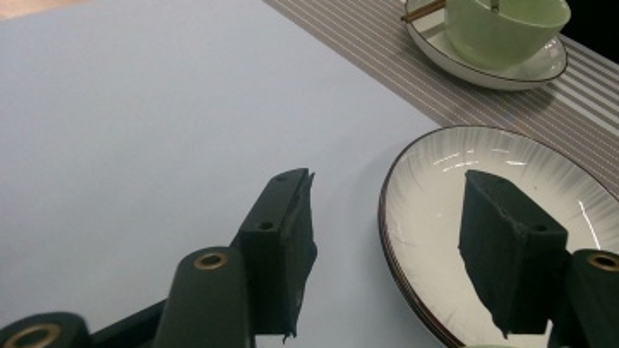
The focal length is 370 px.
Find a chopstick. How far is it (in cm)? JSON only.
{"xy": [410, 18], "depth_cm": 36.8}
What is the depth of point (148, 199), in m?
0.23
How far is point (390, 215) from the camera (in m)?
0.22
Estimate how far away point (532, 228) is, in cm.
7.7
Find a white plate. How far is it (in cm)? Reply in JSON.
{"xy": [539, 71], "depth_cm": 38.6}
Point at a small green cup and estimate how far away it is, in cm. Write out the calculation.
Position in the image: (496, 38)
Edges: (448, 34), (554, 34)
Span in pixels = 554 - 448 = 106 px
Physical span: about 9.6 cm
Distance from the camera = focal length * physical span / span in pixels = 370 * 9.6 / 106 = 33.5 cm
